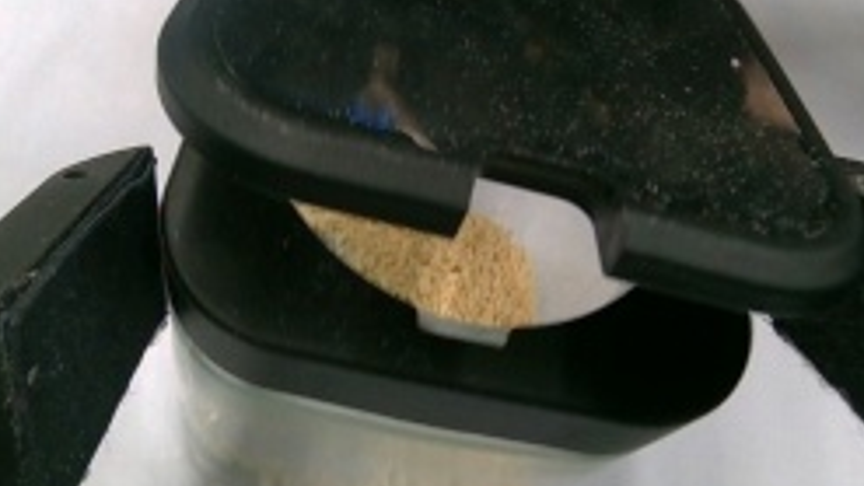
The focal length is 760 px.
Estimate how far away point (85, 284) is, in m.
0.078
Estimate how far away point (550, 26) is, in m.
0.084
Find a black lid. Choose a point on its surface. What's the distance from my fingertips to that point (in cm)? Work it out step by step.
Where the fingertips would meet: pixel (459, 192), depth ≈ 11.2 cm
Black lid: pixel (596, 382), depth ≈ 8.7 cm
Forward = object depth − fingertip depth = 8.7 − 11.2 = -2.5 cm
Right of the fingertips ≈ 1.4 cm
Down from the fingertips ≈ 2.2 cm
Straight-line distance = √(forward² + right² + down²) = √((-2.5)² + 1.4² + 2.2²) = 3.6 cm
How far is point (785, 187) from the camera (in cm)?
7.5
